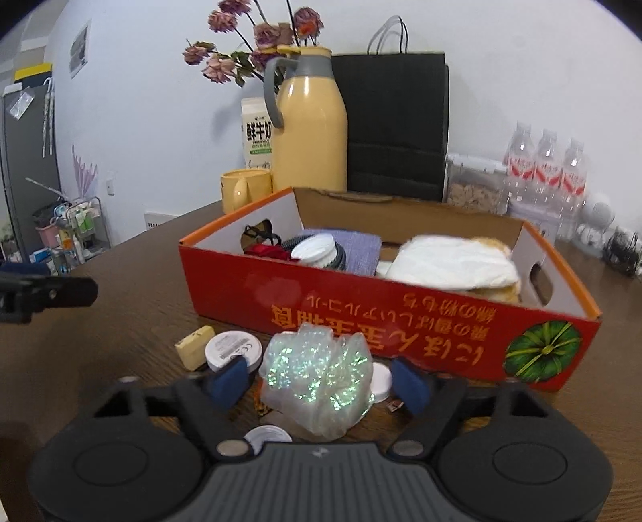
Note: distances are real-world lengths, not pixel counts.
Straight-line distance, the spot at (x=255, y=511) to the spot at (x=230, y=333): 183mm.
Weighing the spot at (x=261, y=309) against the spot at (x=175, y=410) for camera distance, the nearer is the spot at (x=175, y=410).
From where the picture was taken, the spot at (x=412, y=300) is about 173mm away.
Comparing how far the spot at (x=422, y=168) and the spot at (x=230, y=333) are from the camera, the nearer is the spot at (x=230, y=333).
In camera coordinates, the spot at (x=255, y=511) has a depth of 38mm.
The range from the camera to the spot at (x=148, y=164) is 1023mm.
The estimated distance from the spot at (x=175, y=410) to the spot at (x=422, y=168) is 554mm.
